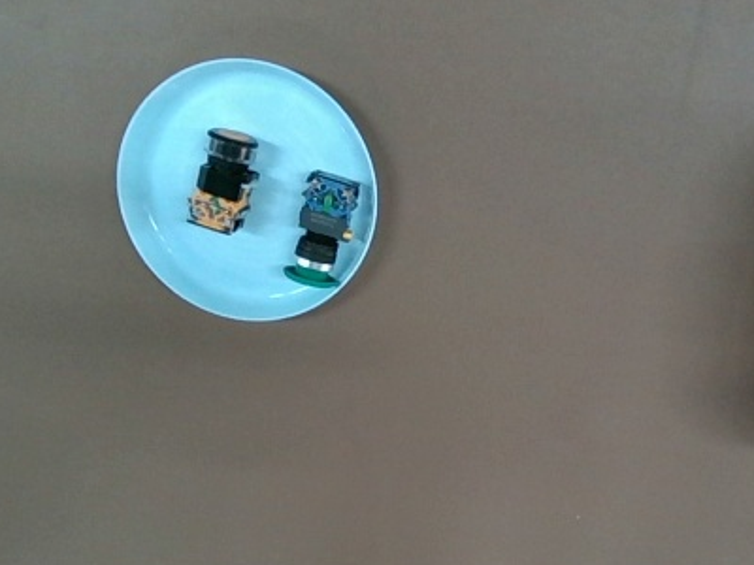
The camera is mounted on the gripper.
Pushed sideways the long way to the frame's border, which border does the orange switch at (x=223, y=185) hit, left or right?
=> Right
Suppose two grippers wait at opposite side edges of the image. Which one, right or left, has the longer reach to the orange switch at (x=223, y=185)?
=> Right
